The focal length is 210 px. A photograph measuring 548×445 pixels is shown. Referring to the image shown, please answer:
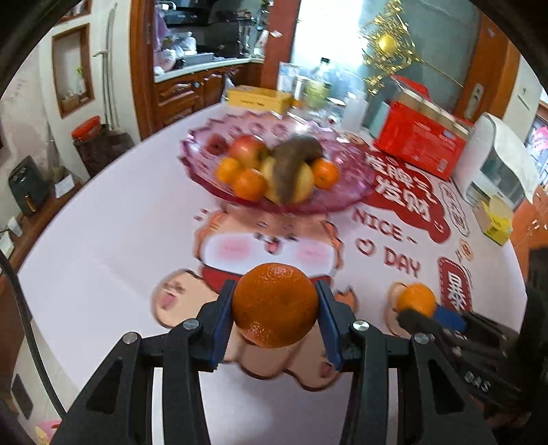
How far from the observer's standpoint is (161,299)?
19.2 centimetres

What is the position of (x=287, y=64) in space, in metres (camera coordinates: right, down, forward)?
(0.050, -0.559, 0.538)

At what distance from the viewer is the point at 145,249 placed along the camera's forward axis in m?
0.224

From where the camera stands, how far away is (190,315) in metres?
0.187

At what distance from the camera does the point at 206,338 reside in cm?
7.0

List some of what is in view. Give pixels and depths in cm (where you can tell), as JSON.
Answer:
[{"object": "pink glass fruit plate", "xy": [346, 195]}, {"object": "mandarin", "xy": [276, 303], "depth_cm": 9.1}, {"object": "white appliance", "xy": [496, 164]}, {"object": "dark banana", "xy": [291, 164], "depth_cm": 22.4}, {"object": "yellow box", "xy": [493, 223]}, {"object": "yellow tin", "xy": [257, 97], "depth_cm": 52.3}]

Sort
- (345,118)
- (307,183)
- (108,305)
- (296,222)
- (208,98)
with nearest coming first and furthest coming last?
1. (108,305)
2. (307,183)
3. (296,222)
4. (345,118)
5. (208,98)

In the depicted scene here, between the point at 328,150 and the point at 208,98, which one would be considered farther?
the point at 208,98

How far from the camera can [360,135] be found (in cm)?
54.1

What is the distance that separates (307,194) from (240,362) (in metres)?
0.211

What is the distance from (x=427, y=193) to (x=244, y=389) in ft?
1.749

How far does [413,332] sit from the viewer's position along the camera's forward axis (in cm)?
12.8

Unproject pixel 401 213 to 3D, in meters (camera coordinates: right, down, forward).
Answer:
(0.238, -0.034, 0.336)

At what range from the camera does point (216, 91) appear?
147.5cm

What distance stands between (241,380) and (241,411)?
33 mm

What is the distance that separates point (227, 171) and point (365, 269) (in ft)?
0.708

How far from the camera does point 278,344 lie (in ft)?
0.302

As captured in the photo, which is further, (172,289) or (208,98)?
(208,98)
